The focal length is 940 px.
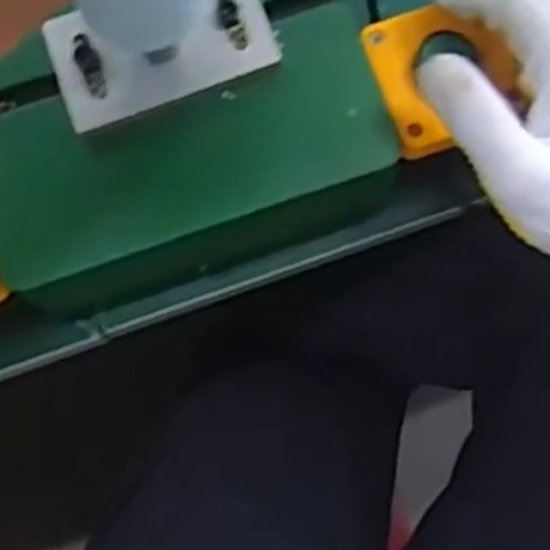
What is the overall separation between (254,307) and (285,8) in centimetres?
23.3

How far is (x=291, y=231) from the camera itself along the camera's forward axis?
19.35 inches

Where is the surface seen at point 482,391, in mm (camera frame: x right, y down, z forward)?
(121, 67, 552)

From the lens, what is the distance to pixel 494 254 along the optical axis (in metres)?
0.531

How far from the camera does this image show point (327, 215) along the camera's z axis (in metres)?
0.487

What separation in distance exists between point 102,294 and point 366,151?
161mm

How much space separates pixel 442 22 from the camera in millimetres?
438

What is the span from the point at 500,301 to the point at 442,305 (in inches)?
1.46

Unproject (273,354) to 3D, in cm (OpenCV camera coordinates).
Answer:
(-0.1, 5.0, 61.5)

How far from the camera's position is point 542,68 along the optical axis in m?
0.390

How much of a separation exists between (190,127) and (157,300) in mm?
104

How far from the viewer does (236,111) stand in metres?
0.434

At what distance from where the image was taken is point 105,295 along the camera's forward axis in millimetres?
490

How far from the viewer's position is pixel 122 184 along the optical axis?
44.1 cm

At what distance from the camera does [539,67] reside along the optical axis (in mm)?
390

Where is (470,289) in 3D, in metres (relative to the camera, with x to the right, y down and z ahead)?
(0.114, 0.008, 0.546)
